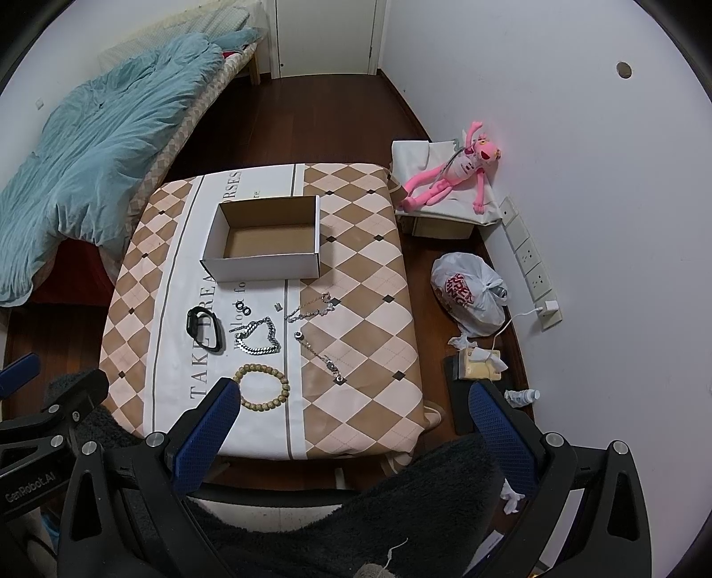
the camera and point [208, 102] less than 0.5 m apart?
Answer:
no
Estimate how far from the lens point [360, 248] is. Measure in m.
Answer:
Point [360, 248] sits about 0.466 m away.
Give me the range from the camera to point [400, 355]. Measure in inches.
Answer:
About 15.4 in.
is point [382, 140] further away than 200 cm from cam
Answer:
no
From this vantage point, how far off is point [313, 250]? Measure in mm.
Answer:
Depth: 456 mm.
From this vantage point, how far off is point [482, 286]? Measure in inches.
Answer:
I'd estimate 29.9 in.
